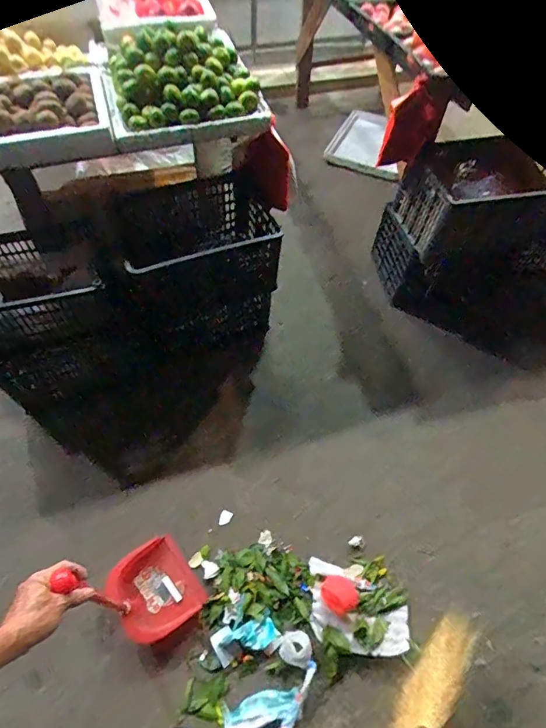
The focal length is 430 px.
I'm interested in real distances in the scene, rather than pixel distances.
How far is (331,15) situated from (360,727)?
2.826 meters

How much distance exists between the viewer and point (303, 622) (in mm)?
1261

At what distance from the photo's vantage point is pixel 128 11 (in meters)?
1.461

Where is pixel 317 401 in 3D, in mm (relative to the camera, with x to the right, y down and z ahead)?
(166, 142, 1636)

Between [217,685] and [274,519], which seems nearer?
[217,685]

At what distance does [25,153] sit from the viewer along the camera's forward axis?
1072 millimetres

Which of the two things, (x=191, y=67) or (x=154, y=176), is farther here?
(x=154, y=176)

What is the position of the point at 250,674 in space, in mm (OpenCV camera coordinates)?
(-62, 855, 1193)

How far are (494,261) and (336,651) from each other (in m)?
1.493

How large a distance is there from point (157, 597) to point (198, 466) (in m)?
0.408

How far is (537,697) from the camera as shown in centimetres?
121.5

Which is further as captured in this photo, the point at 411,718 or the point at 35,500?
the point at 35,500

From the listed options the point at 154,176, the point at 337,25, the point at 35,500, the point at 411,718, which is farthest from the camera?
the point at 337,25

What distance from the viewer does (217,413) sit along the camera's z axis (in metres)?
1.609

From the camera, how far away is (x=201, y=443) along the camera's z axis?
1.528m

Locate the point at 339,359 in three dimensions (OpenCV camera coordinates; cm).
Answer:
(25.9, -1.7, 167.9)

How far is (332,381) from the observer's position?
5.438 feet

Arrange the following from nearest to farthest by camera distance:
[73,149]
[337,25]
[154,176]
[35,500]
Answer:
1. [73,149]
2. [35,500]
3. [154,176]
4. [337,25]

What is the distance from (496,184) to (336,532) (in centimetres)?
134.1

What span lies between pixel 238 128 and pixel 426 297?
97.3cm

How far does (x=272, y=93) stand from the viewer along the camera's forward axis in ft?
7.820

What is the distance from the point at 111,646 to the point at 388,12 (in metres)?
2.246

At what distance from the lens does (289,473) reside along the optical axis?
149.5 centimetres
